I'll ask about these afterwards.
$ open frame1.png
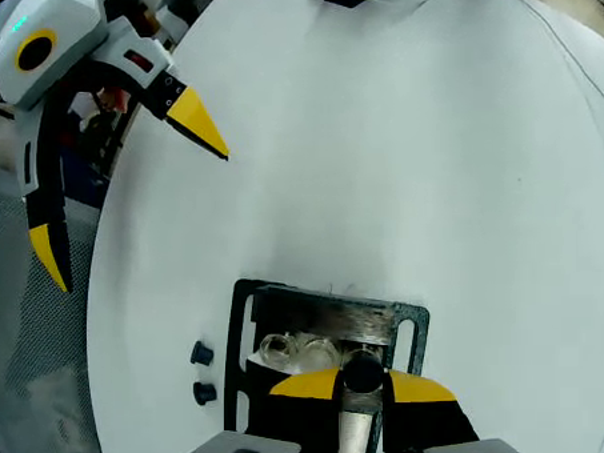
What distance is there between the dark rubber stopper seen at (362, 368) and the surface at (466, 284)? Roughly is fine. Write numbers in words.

One hundred ten millimetres.

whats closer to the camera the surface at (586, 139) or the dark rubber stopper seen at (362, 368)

The dark rubber stopper seen at (362, 368).

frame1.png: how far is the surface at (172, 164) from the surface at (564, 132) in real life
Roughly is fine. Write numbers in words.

Three hundred eighty millimetres.

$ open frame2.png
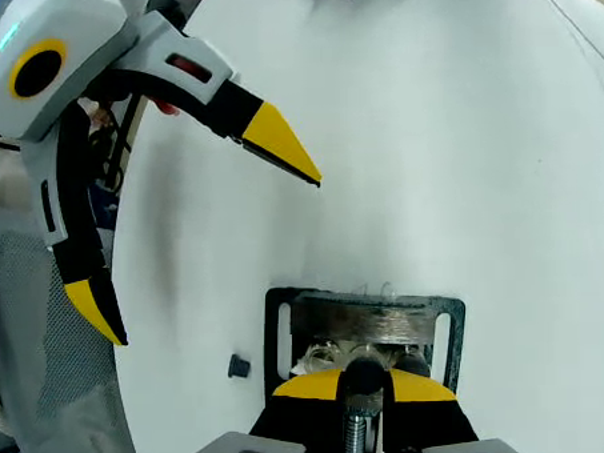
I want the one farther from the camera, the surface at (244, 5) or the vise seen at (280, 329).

The surface at (244, 5).

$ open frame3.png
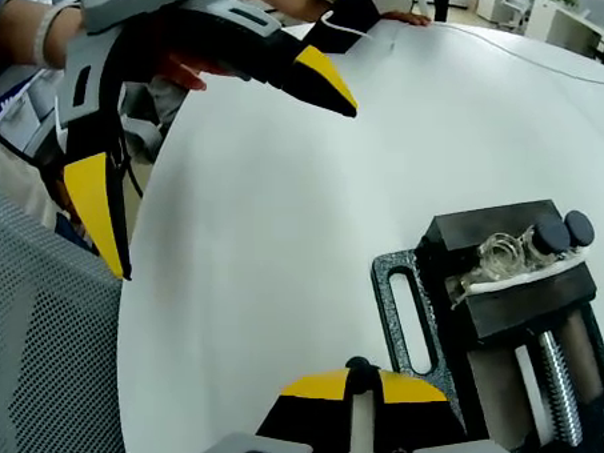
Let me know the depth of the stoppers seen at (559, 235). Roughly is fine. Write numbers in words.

Seventy-nine millimetres.

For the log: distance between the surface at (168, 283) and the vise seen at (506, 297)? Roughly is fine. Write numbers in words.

One hundred ninety-three millimetres.

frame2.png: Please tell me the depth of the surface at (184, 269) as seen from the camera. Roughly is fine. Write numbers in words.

Two hundred seventeen millimetres.

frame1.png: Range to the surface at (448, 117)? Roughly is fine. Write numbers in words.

Two hundred millimetres.

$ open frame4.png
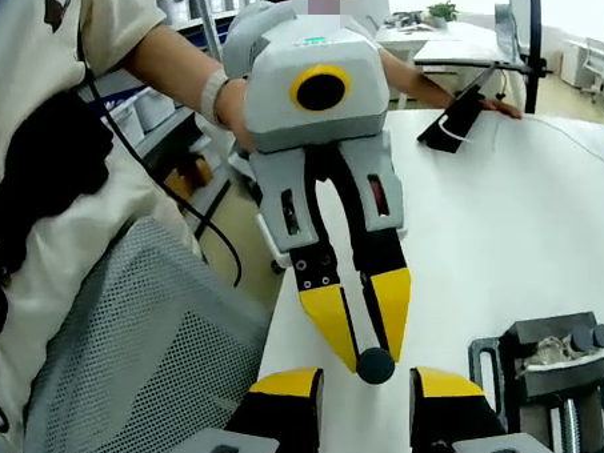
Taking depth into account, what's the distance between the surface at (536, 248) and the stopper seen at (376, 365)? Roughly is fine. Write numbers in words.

Two hundred forty-seven millimetres.

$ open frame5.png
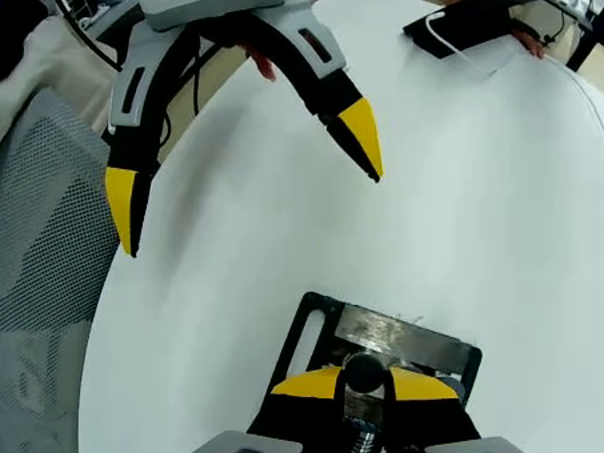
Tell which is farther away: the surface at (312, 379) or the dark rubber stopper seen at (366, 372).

The dark rubber stopper seen at (366, 372).

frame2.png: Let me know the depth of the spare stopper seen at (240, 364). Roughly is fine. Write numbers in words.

One hundred eighty-six millimetres.

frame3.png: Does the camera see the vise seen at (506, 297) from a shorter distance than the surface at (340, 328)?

Yes.

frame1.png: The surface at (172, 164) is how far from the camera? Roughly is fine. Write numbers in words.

Two hundred thirty-seven millimetres.

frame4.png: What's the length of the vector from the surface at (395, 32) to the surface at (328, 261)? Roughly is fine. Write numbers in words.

Two thousand seven hundred thirty-eight millimetres.

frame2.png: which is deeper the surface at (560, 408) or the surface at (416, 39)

The surface at (416, 39).

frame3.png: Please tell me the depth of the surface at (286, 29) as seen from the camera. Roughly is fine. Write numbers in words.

Four hundred forty-one millimetres.

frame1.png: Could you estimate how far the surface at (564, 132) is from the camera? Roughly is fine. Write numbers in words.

One hundred seventy-seven millimetres.

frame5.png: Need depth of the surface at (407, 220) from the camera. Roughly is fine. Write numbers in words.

Two hundred four millimetres.

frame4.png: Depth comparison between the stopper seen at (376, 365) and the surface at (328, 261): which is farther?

The surface at (328, 261).

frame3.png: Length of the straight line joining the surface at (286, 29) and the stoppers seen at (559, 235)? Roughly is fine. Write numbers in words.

Five hundred forty millimetres.

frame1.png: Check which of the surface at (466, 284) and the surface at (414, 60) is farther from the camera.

The surface at (414, 60).

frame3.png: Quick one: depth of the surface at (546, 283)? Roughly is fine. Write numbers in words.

Eighty-seven millimetres.

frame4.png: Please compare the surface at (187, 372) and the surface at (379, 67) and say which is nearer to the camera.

The surface at (379, 67).

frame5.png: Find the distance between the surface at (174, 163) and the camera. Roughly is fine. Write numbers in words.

Two hundred fifty-one millimetres.

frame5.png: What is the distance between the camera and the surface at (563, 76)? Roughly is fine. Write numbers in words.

Two hundred sixty-four millimetres.

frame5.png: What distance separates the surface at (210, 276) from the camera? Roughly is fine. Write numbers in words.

Two hundred six millimetres.

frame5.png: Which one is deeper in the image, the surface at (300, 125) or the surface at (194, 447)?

The surface at (300, 125).

